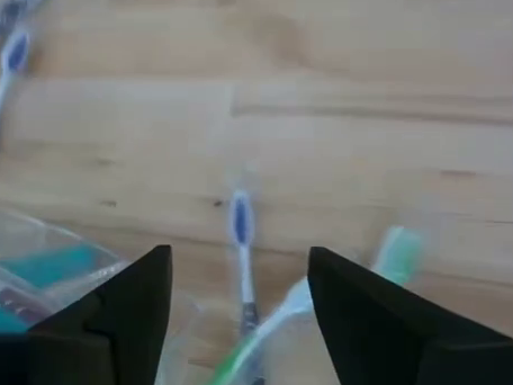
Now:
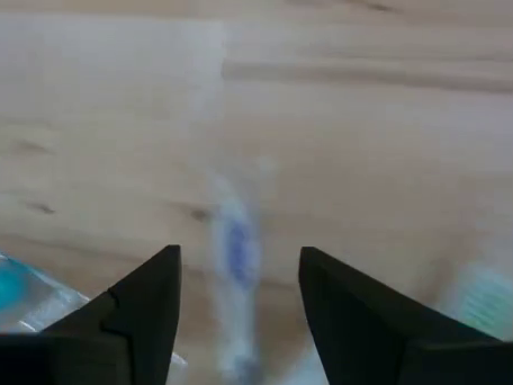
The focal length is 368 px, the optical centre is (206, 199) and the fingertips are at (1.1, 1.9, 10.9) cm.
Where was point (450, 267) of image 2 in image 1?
[381, 229]
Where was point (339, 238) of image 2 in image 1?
[309, 214]
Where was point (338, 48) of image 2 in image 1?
[304, 94]
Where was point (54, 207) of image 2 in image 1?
[118, 202]
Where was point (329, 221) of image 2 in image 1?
[302, 203]
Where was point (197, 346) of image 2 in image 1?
[215, 296]
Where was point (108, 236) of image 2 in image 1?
[153, 221]
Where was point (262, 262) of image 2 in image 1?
[260, 235]
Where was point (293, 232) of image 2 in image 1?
[280, 211]
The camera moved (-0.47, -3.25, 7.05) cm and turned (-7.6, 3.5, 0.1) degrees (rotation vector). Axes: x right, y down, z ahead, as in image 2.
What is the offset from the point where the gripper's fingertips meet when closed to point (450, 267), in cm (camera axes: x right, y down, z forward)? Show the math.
Same point in image 1: (381, 229)
Lens distortion: small
Without the rotation = (381, 229) rotated by (7.6, -3.5, -0.1) degrees = (354, 180)
Parallax in x = 354 - 450 = -96 px
Pixels from centre = 354 - 206 = 148 px
Depth = (focal length * move right - pixels from centre * move ahead) / parallax = (368 * (-0.47) - 148 * 7.05) / (-96) = (-172.96 - 1043.4) / (-96) = -1216.36 / (-96) = 12.7 cm
Right of the camera = (x - centre x) * depth / focal length = (450 - 206) * 12.7 / 368 = 8.4 cm
Down from the camera = (y - centre y) * depth / focal length = (267 - 199) * 12.7 / 368 = 2.3 cm
From the fingertips = (right, down, depth) - fingertips = (8.4, 2.3, 12.7) - (1.1, 1.9, 10.9) = (7.3, 0.4, 1.8) cm
Between the fingers? no
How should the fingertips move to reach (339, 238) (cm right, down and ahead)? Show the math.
Same point in image 1: (309, 214)
Lens distortion: small
Without the rotation = (309, 214) rotated by (7.6, -3.5, -0.1) degrees = (285, 165)
Parallax in y = 165 - 238 = -73 px
Pixels from centre = 165 - 199 = -34 px
Depth = (focal length * move down - pixels from centre * move ahead) / parallax = (368 * (-3.25) - (-34) * 7.05) / (-73) = (-1196 - (-239.7)) / (-73) = -956.3 / (-73) = 13.1 cm
Right of the camera = (x - centre x) * depth / focal length = (339 - 206) * 13.1 / 368 = 4.7 cm
Down from the camera = (y - centre y) * depth / focal length = (238 - 199) * 13.1 / 368 = 1.4 cm
From the fingertips = (right, down, depth) - fingertips = (4.7, 1.4, 13.1) - (1.1, 1.9, 10.9) = (3.6, -0.5, 2.2) cm
Between the fingers? no
